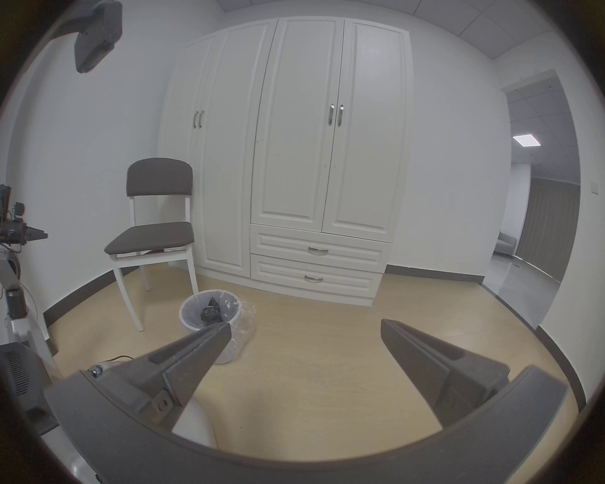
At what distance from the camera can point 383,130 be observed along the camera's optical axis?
657 millimetres

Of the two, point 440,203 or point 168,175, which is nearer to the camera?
point 168,175

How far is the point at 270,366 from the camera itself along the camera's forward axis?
555 millimetres

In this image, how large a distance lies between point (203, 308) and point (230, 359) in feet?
0.772

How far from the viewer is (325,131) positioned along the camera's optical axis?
0.700 m

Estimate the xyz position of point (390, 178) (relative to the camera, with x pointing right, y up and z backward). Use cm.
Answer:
(44.0, 31.8, -72.9)

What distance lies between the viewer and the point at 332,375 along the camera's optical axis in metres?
0.541

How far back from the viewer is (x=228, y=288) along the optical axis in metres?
1.012

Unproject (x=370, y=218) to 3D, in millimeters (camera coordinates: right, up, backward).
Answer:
(351, 125, -806)

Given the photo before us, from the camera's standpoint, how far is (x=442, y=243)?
1.293m

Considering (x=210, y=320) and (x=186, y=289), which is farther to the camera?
(x=186, y=289)

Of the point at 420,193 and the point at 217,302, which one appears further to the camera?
the point at 420,193

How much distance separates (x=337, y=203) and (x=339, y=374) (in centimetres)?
77.8

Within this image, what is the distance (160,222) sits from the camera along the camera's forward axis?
98.6 cm

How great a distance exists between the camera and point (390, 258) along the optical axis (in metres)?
1.417

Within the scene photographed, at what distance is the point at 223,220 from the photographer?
91.5cm

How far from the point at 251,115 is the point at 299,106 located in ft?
0.842

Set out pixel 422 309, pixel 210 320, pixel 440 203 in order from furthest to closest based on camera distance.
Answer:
1. pixel 440 203
2. pixel 422 309
3. pixel 210 320

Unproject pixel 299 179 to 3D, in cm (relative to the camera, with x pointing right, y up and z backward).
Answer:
(-1.7, 31.5, -79.4)

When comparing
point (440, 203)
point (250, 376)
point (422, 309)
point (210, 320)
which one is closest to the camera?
point (250, 376)

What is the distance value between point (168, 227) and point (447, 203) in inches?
82.47

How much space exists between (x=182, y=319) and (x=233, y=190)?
687 mm

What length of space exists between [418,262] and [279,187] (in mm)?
1461
